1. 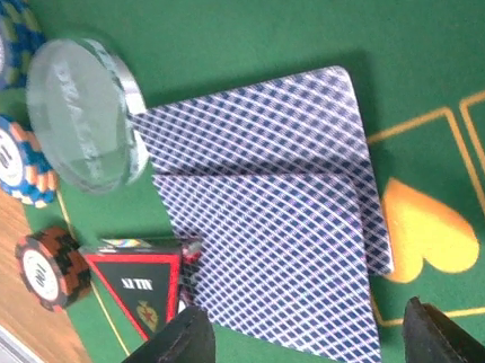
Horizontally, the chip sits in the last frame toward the left.
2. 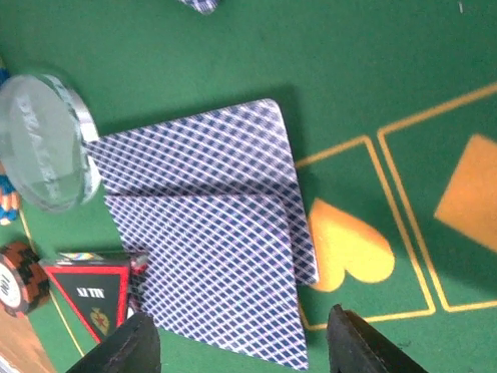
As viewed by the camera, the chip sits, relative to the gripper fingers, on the left.
